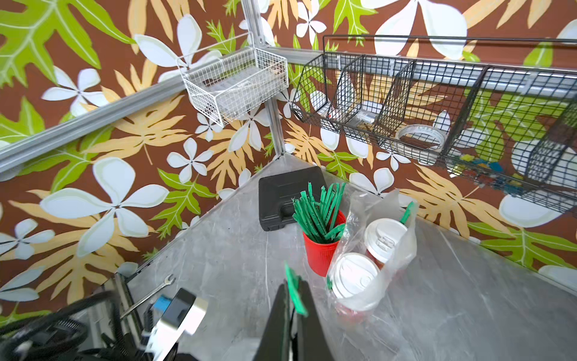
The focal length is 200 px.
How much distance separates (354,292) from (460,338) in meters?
0.281

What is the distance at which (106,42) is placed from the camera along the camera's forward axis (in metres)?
0.432

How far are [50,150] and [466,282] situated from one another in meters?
0.972

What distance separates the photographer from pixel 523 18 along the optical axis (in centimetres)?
29.8

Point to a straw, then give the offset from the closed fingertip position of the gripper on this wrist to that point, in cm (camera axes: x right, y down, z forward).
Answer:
[296, 292], offset (0.3, -0.8, -1.3)

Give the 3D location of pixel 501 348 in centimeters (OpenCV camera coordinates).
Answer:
(41.7, 30.5, 39.3)

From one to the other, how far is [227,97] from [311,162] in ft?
1.537

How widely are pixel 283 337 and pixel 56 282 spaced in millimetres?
789

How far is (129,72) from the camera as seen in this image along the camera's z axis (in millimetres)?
478

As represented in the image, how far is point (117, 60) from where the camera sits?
17.98 inches

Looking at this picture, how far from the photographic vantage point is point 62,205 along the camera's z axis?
48.2 centimetres

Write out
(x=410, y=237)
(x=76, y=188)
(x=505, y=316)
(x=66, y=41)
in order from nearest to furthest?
(x=410, y=237) → (x=66, y=41) → (x=505, y=316) → (x=76, y=188)

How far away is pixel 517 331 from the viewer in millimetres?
405

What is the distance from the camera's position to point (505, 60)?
33.2cm

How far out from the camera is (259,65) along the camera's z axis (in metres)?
0.688

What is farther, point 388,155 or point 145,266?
point 145,266

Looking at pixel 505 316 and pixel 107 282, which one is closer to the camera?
pixel 505 316

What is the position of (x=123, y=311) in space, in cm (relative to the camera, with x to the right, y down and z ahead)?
(-45.2, 33.7, 55.8)
